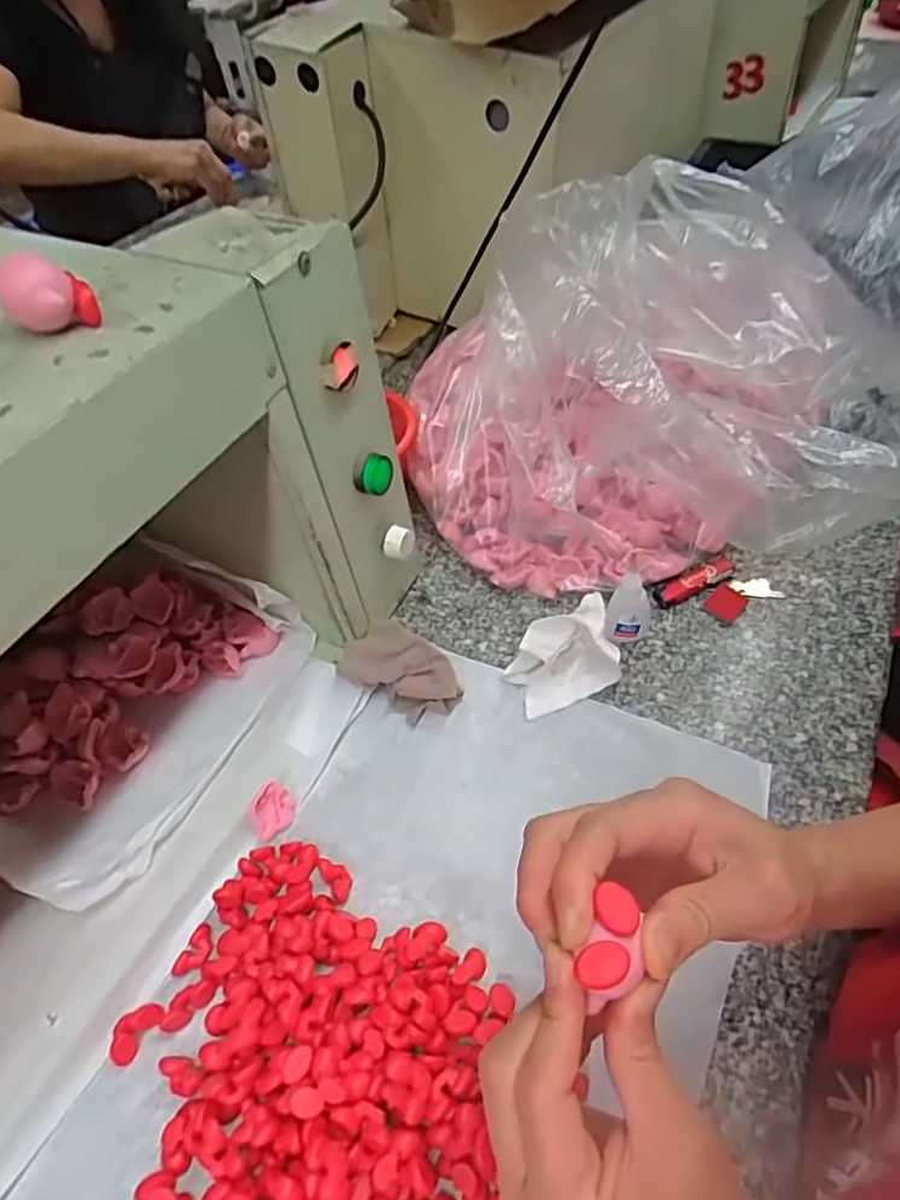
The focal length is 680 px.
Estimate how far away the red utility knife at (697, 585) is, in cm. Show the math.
Edges: (653, 601), (733, 563)
Actual size across the view ≈ 7.6 cm
Size in the image = √((733 - 653)² + (601 - 563)²) = 89 px
Depth = focal length · actual size / size in the image = 680 · 7.6 / 89 = 58.1 cm
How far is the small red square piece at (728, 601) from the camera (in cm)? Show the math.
Edges: (711, 593), (740, 615)
Actual size across the view ≈ 3.1 cm
Size in the image = √((740 - 711)² + (615 - 593)²) = 36 px
Depth = focal length · actual size / size in the image = 680 · 3.1 / 36 = 58.6 cm
